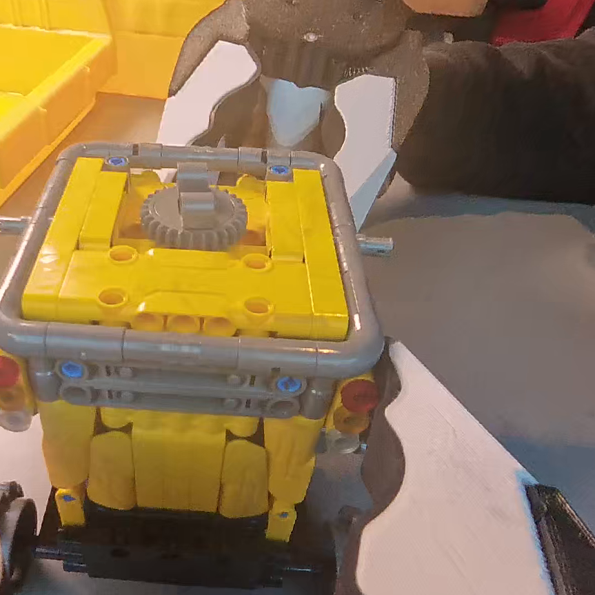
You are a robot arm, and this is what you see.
depth margin pixel x=537, y=79 over pixel x=282, y=158 (centimetres)	22.3
estimated 3D distance, pixel x=65, y=331 to pixel x=537, y=79 (centimetres)	36.4
closer to viewer pixel x=362, y=323 vs pixel x=94, y=123	pixel x=362, y=323
